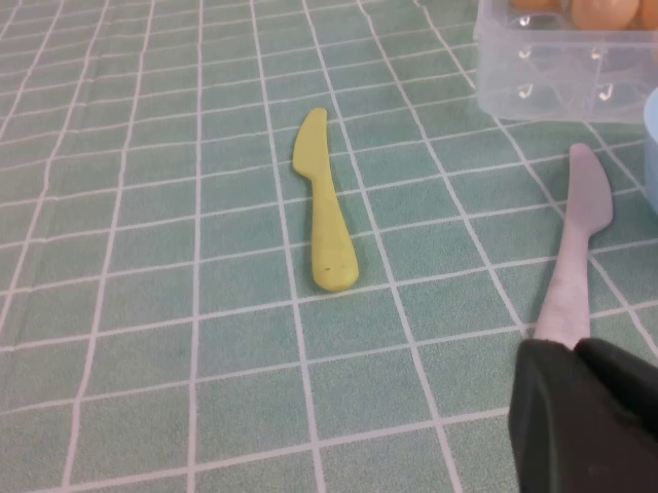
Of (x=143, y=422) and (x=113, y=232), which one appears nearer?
(x=143, y=422)

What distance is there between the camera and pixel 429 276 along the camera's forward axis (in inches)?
11.91

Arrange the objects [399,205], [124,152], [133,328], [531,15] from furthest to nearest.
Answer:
[531,15] → [124,152] → [399,205] → [133,328]

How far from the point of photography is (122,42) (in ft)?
1.837

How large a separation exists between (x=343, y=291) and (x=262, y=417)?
7.5 cm

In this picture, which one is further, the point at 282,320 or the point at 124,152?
the point at 124,152

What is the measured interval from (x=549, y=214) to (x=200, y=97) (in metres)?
0.270

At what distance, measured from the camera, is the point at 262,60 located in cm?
50.5

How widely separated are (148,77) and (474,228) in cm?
30.8

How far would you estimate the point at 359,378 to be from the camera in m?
0.263

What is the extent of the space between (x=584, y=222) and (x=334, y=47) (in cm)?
27.3

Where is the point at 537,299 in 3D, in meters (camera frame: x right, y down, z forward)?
(0.093, 0.021, 0.285)

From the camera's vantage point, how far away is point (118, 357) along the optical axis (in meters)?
0.286

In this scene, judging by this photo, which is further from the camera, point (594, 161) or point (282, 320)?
point (594, 161)

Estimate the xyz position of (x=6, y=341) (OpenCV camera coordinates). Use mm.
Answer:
(-155, 43, 302)

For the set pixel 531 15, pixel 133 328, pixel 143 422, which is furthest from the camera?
pixel 531 15

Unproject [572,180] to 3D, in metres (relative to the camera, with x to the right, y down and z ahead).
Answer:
(0.132, -0.040, 0.344)

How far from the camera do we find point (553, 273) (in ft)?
0.961

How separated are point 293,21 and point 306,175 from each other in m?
0.249

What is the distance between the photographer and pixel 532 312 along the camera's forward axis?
279 millimetres

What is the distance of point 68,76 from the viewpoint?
51.8 cm

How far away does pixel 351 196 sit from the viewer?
0.357 metres

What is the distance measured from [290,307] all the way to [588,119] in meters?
0.216
